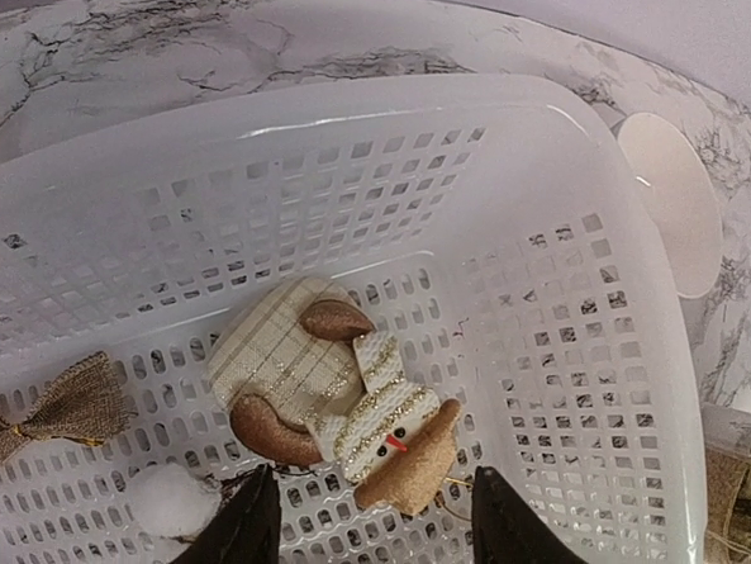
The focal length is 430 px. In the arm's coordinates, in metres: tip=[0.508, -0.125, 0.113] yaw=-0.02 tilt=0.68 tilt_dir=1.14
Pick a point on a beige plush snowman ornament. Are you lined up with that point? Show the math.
Beige plush snowman ornament: at (384, 427)
Spot straight below the gripper: (319, 434)
Offset right in the image: about 0.029 m
Offset up in the image: about 0.001 m
Image right, in the arm's axes = (cos(yaw), sin(yaw)) = (cos(-0.02), sin(-0.02)) = (1.000, -0.020)
Image up, in the arm's axes = (-sin(yaw), cos(yaw)) = (0.020, 1.000)
Move = offset right * image right + offset up * image up = 0.029 * (1.000, -0.020) + 0.001 * (0.020, 1.000) = (0.029, 0.000) m
Goal = tip + move = (0.508, -0.125) + (0.029, 0.000) = (0.537, -0.125) m
Length of the move = sqrt(0.029^2 + 0.000^2) = 0.029 m
Lined up (within 0.02 m)? 0.029 >= 0.02, so no
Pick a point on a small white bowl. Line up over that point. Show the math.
Small white bowl: at (674, 186)
Spot straight below the gripper: (319, 434)
Offset right in the image: about 0.239 m
Offset up in the image: about 0.132 m
Image right, in the arm's axes = (cos(yaw), sin(yaw)) = (cos(-0.02), sin(-0.02)) = (1.000, -0.020)
Image up, in the arm's axes = (-sin(yaw), cos(yaw)) = (0.020, 1.000)
Move = offset right * image right + offset up * image up = 0.239 * (1.000, -0.020) + 0.132 * (0.020, 1.000) = (0.242, 0.127) m
Goal = tip + move = (0.508, -0.125) + (0.242, 0.127) = (0.750, 0.002) m
Length of the move = sqrt(0.242^2 + 0.127^2) = 0.273 m
Lined up already (within 0.02 m)? 0.273 >= 0.02, so no
